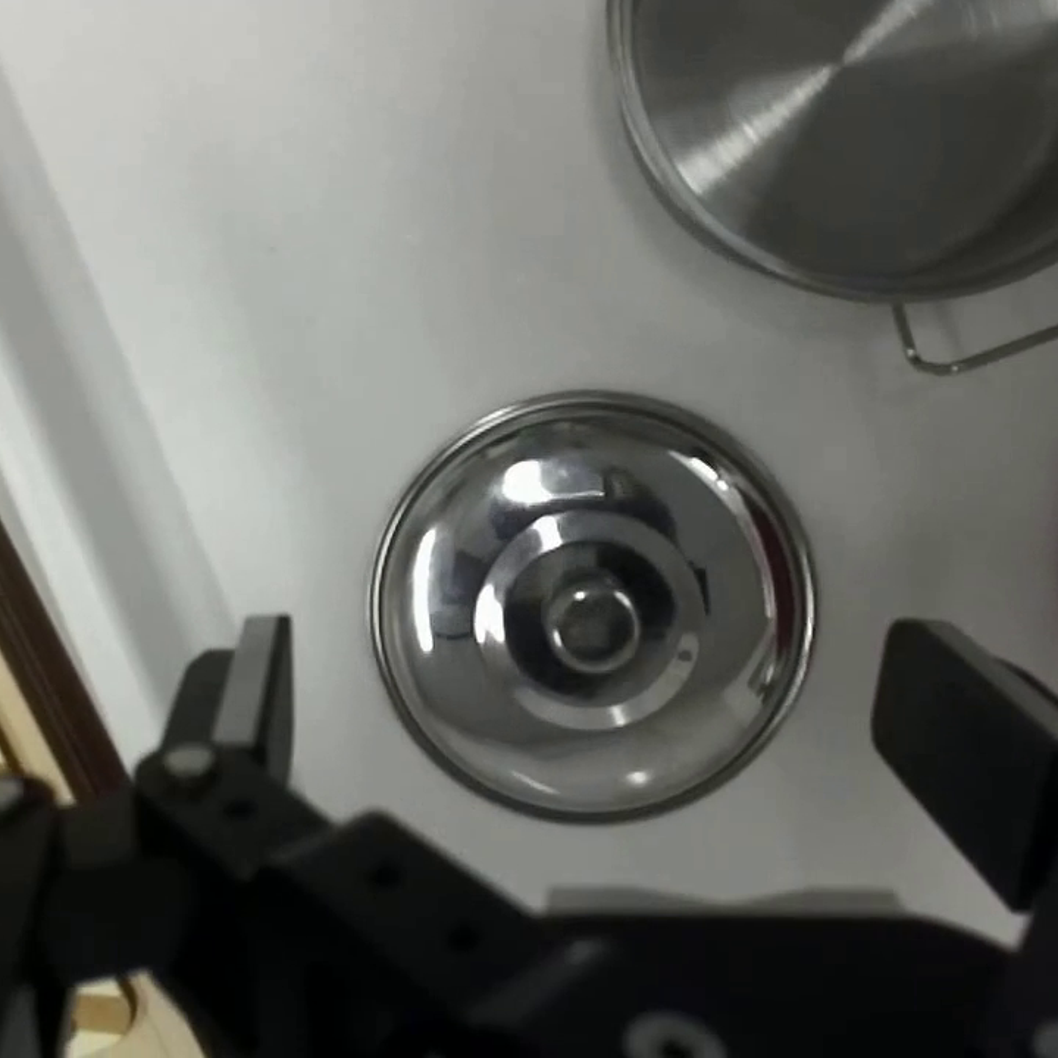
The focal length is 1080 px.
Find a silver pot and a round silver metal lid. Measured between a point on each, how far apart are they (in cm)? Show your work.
Silver pot: pixel (901, 149), depth ≈ 21.3 cm
Round silver metal lid: pixel (594, 567), depth ≈ 22.8 cm
Difference across the image ≈ 10.1 cm
Depth difference = 22.8 - 21.3 = 1.5 cm
Distance = √(difference across the image² + depth difference²) = √(10.1² + 1.5²) = 10.2 cm
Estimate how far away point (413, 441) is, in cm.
23.5
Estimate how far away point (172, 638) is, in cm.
23.8
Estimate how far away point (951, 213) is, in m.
0.213
